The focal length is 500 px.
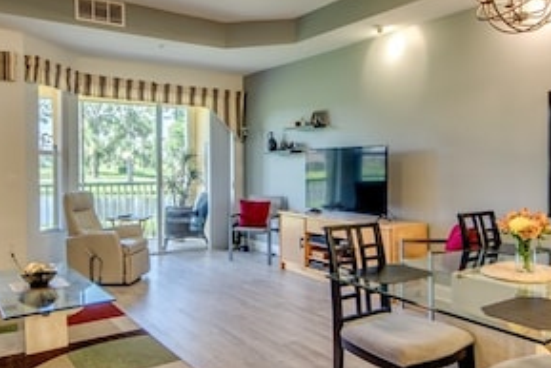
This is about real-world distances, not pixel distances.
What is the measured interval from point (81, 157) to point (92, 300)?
3572mm

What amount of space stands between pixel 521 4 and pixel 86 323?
11.8 feet

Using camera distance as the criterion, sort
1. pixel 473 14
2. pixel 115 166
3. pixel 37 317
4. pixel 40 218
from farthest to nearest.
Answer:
pixel 115 166 → pixel 40 218 → pixel 473 14 → pixel 37 317

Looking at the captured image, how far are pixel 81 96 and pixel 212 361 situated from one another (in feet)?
12.9

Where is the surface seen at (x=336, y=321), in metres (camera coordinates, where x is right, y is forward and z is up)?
(0.30, 2.61, -0.71)

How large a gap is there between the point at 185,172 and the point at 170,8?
2.71m

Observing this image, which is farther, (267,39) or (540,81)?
(267,39)

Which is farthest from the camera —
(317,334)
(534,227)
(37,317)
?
(317,334)

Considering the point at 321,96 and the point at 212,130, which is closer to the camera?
the point at 321,96

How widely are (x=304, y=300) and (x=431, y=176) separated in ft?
5.54

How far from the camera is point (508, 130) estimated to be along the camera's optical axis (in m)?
4.29

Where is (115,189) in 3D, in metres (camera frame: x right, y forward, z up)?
(-2.28, 6.94, -0.09)

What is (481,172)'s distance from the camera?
4.48 metres

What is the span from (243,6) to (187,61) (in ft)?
4.71

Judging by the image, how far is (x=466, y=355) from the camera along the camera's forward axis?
8.09 ft

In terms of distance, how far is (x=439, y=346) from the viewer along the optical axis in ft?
7.59

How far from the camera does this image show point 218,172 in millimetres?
7305

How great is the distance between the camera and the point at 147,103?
671 cm

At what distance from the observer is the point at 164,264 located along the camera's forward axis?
6247mm

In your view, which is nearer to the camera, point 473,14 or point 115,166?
point 473,14

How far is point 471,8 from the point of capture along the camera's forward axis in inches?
176

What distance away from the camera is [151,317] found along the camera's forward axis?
13.4ft

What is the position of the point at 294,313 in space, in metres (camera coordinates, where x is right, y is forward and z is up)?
(0.14, 4.27, -1.10)
